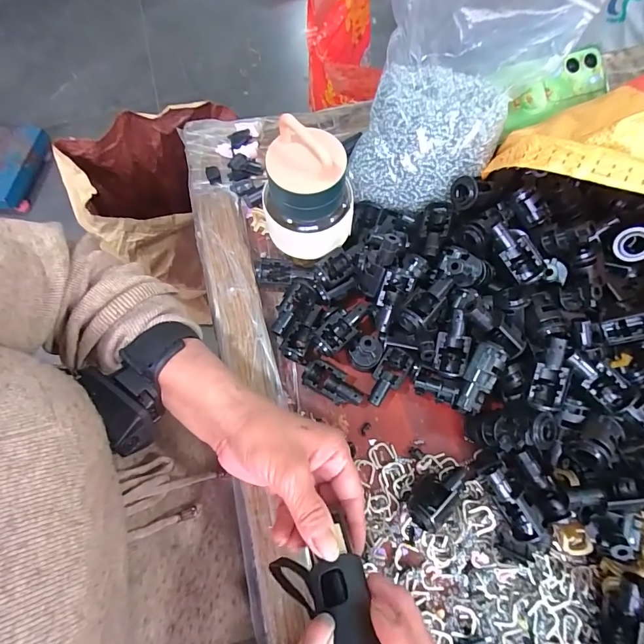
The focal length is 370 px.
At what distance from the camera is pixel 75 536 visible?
0.180 m

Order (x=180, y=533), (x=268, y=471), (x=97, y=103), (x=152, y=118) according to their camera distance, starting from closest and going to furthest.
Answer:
(x=268, y=471) → (x=180, y=533) → (x=152, y=118) → (x=97, y=103)

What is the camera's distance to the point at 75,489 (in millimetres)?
188

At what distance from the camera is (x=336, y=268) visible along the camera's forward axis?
0.351m

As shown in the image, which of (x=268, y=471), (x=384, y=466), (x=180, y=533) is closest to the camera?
(x=268, y=471)

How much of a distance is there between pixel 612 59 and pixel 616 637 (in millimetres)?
536

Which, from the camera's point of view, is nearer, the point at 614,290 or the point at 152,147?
the point at 614,290

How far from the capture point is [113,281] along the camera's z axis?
0.276m

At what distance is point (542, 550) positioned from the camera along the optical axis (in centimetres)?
28.2

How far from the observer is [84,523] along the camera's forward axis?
18.6cm

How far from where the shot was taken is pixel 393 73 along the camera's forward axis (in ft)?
1.066

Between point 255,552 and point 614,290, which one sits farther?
point 614,290

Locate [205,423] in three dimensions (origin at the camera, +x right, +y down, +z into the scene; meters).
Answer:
(-0.077, 0.067, 0.246)

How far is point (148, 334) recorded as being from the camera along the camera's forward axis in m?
0.264

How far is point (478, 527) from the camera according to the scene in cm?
29.0

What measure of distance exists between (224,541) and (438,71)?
42.6cm

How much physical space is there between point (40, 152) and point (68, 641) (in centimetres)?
156.5

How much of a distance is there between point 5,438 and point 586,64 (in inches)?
22.04

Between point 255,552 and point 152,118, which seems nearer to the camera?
point 255,552

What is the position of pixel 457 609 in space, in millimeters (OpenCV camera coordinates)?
(100, 211, 274)

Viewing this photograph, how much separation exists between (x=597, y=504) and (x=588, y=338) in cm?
11.8

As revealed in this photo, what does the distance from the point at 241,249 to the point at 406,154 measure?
172 millimetres

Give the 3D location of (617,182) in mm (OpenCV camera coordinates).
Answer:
(200, -95, 253)
